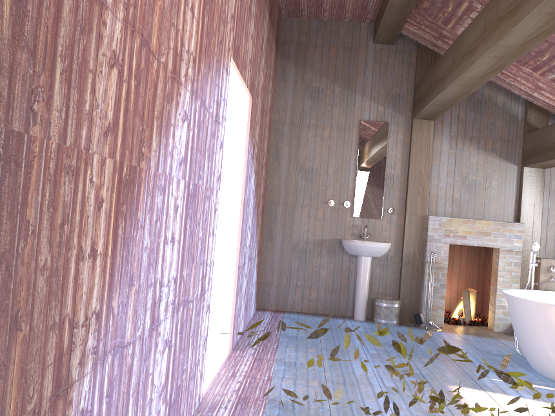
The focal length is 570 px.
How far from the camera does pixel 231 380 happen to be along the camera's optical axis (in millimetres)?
4001

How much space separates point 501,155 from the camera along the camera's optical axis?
22.8 feet

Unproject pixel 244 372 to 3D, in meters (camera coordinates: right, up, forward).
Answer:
(-0.24, -1.21, 4.22)

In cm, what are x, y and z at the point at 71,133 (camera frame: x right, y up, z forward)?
(-49, 18, 137)

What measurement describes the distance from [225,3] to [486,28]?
205 cm

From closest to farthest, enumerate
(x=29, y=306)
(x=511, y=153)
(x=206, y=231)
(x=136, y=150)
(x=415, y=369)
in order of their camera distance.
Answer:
1. (x=29, y=306)
2. (x=136, y=150)
3. (x=206, y=231)
4. (x=415, y=369)
5. (x=511, y=153)

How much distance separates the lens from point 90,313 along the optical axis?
159 centimetres

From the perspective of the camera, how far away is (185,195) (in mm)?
2648

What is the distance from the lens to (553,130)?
608 cm

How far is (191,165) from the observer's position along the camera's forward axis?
2718 mm

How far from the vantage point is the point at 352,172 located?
23.0 feet

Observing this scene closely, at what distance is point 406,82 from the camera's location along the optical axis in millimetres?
7012

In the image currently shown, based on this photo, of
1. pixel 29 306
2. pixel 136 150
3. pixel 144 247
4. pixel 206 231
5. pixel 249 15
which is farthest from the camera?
pixel 249 15

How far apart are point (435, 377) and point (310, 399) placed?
1.28 meters

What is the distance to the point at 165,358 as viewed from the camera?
8.27 feet

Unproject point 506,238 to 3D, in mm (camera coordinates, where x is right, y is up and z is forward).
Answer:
(2712, -359, 6727)

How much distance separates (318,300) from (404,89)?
2.80 metres

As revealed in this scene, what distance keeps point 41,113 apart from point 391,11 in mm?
5335

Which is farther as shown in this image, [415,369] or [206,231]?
[415,369]

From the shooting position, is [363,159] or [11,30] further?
[363,159]

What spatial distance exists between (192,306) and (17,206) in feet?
6.40

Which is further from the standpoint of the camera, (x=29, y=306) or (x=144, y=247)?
(x=144, y=247)

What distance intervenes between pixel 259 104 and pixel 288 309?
9.07ft
